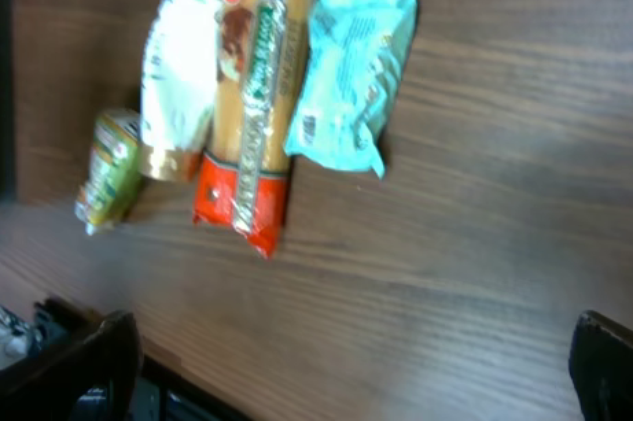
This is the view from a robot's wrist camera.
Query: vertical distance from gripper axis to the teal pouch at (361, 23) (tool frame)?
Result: Just 3.7cm up.
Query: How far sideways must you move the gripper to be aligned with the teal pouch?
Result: Around 0.4cm to the right.
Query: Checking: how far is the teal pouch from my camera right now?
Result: 30.2cm from the camera.
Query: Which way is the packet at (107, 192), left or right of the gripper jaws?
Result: From what I can see, left.
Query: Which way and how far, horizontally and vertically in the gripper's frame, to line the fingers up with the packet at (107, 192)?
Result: Move the gripper 23.9cm to the left and 12.5cm down.
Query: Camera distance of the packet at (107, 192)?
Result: 42.8cm or so.
